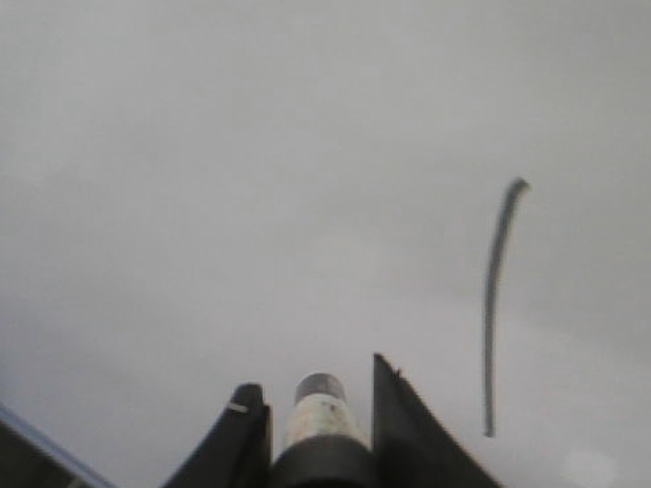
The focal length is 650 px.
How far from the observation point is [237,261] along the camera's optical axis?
346 mm

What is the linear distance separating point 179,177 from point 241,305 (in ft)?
0.253

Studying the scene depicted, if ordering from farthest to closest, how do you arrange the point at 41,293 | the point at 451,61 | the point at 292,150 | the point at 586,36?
the point at 41,293 > the point at 292,150 > the point at 451,61 > the point at 586,36

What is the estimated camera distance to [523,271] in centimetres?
25.6

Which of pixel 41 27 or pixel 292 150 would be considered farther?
pixel 41 27

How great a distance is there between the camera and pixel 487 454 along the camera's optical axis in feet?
0.956

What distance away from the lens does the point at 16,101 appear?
409 millimetres

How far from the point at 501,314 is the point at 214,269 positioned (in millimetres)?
162

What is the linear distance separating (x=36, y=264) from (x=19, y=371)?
0.114 metres

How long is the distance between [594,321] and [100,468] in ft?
1.291

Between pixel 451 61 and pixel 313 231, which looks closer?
pixel 451 61

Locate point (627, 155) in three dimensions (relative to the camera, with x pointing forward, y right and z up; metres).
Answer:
(0.224, 0.102, 0.030)

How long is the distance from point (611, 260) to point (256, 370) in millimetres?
199

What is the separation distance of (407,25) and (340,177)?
7.1 centimetres

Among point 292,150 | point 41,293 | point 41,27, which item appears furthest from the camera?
point 41,293

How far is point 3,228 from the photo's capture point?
0.461 m

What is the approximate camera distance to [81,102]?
1.238 ft

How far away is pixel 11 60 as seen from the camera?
0.400 m

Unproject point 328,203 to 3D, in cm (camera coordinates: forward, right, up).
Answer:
(30.0, 0.1, 1.9)

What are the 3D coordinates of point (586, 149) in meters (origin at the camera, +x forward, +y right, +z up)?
(0.231, 0.091, 0.033)

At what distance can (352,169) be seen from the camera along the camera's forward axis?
11.30 inches

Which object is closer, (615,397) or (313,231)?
(615,397)

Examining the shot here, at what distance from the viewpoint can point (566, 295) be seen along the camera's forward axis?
0.250 metres
